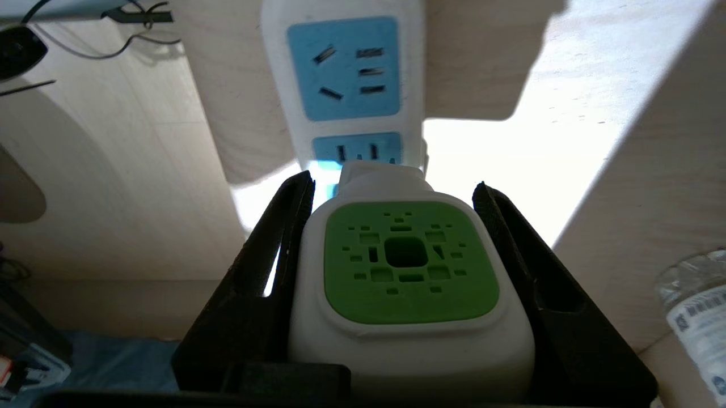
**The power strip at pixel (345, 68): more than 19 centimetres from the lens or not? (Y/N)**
N

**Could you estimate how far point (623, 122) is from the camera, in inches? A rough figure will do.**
roughly 7 inches

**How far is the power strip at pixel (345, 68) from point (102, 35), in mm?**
roughly 1168 millimetres

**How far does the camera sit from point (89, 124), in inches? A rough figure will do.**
roughly 47 inches

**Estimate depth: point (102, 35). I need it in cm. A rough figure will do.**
roughly 98 centimetres

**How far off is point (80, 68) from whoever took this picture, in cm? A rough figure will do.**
roughly 104 centimetres

